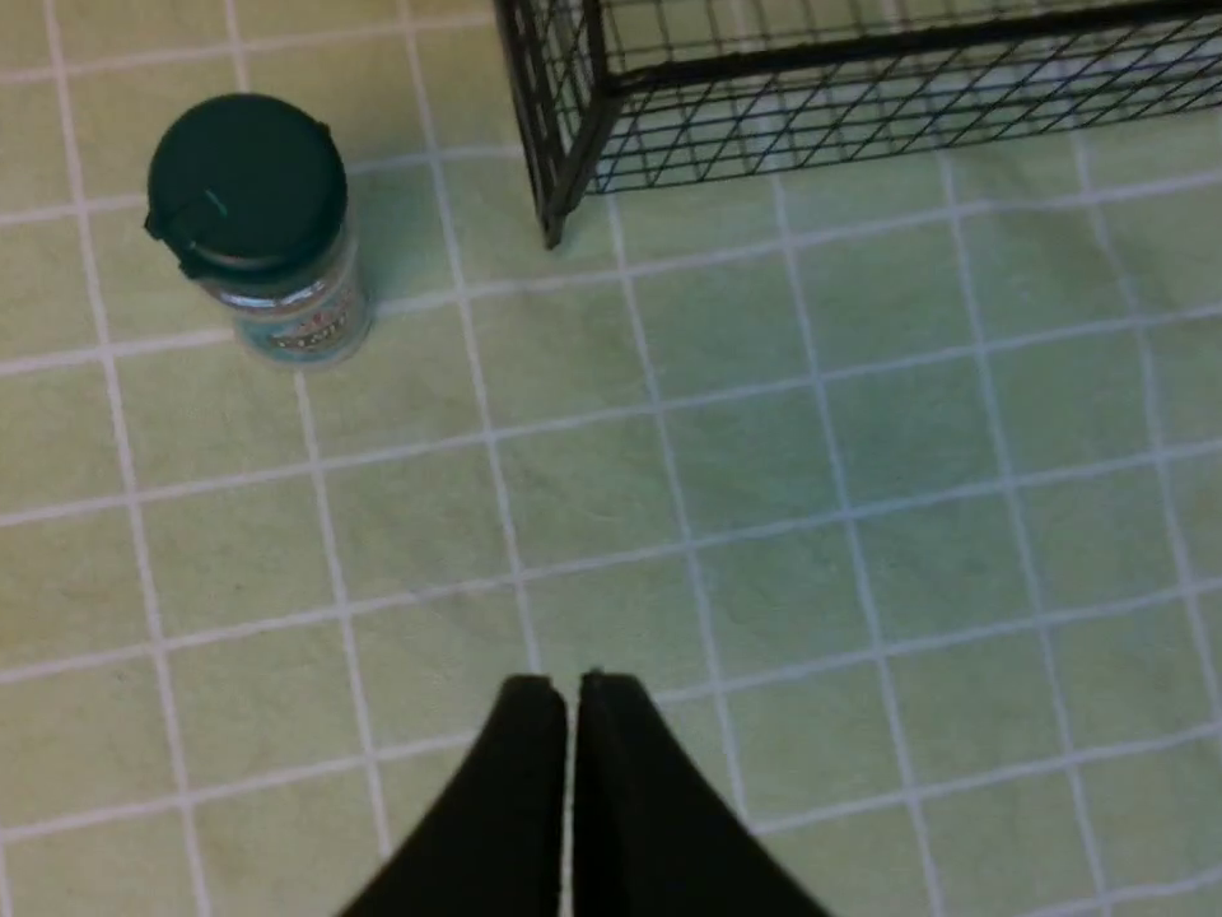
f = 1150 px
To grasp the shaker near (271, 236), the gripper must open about 34 mm.
